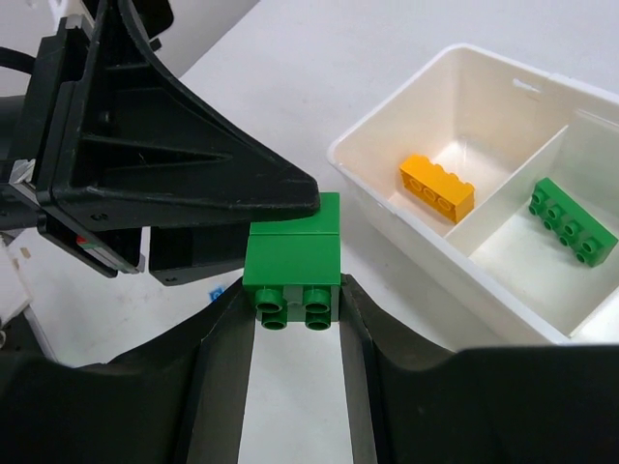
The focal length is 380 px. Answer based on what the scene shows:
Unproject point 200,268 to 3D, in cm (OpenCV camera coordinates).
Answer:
(-4.9, 1.5, 16.8)

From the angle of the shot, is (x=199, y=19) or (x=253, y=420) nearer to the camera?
(x=253, y=420)

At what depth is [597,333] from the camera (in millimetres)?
247

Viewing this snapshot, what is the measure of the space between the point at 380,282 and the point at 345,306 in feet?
0.69

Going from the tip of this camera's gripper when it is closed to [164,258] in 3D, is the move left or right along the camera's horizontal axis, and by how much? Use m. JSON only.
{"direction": "left", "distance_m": 0.060}

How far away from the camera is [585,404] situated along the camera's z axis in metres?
0.03

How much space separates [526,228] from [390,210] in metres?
0.13

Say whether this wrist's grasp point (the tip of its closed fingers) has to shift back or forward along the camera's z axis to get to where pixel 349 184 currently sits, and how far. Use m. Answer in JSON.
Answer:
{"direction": "forward", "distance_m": 0.131}

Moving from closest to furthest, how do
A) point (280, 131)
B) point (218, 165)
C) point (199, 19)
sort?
point (218, 165) → point (280, 131) → point (199, 19)

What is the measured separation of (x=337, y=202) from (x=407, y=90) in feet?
0.64

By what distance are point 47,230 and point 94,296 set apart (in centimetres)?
33.9

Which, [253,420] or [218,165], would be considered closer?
[218,165]

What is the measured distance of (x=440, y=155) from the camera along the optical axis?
0.36 meters

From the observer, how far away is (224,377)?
9.2 cm

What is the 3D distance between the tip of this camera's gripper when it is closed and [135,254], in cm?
7.4

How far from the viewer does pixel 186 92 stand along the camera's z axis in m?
0.14

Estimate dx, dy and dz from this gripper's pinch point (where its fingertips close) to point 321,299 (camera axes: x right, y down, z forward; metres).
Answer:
(0.008, 0.001, -0.026)

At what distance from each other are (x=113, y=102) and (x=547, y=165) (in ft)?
0.92

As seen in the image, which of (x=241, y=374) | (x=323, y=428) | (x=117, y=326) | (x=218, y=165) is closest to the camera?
(x=241, y=374)

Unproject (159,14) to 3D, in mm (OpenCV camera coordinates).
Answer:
(-84, -122, 209)

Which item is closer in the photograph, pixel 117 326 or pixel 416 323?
pixel 416 323

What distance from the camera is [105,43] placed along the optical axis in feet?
0.47

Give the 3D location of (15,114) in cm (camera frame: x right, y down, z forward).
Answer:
(-11.0, -4.5, 14.0)

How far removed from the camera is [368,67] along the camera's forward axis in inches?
17.96

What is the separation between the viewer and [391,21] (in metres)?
0.49

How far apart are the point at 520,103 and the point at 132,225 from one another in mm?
278

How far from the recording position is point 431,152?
0.35 m
